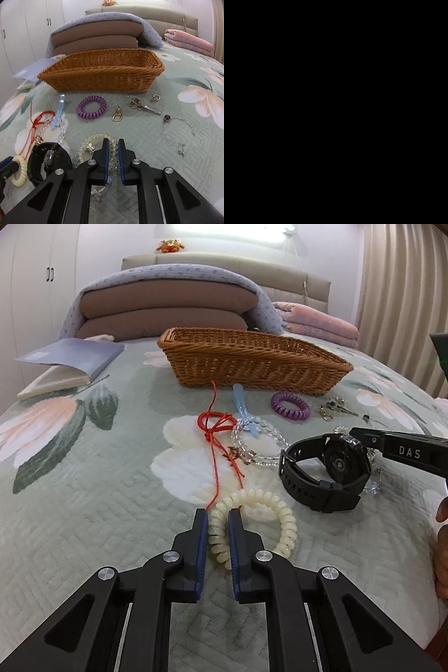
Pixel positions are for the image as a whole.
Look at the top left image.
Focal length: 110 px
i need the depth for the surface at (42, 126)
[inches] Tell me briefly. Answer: In camera coordinates, the surface at (42, 126) has a depth of 6.7 in.
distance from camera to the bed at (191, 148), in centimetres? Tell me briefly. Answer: From the lens, the bed at (191, 148) is about 11.3 cm away.
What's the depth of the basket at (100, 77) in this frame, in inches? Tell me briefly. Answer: Looking through the camera, the basket at (100, 77) is about 7.3 in away.
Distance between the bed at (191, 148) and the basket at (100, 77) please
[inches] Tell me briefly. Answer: Straight-line distance, the bed at (191, 148) to the basket at (100, 77): 7.5 in.
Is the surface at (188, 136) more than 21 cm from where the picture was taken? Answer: no
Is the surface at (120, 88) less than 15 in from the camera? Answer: yes
